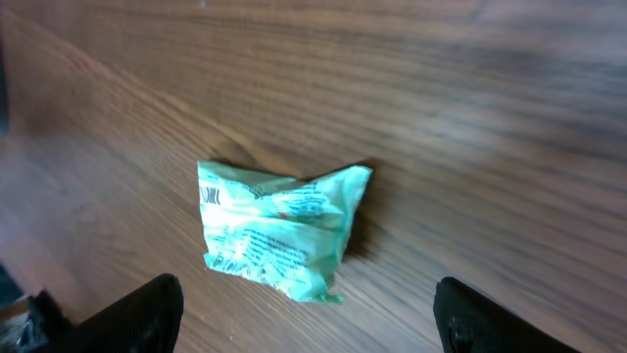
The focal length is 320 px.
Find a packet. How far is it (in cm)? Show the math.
Pixel: (277, 219)
Opposite edges: (280, 291), (284, 177)
Span in the image = √((284 − 280)² + (291 − 177)²) = 114 px
Actual span ≈ 6.4 cm
Distance = focal length × actual span / span in the image = 320 × 6.4 / 114 = 18.0 cm
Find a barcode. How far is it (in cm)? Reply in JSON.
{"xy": [210, 192], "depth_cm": 19.3}
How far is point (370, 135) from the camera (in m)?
0.164
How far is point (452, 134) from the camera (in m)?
0.144
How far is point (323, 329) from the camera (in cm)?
20.4
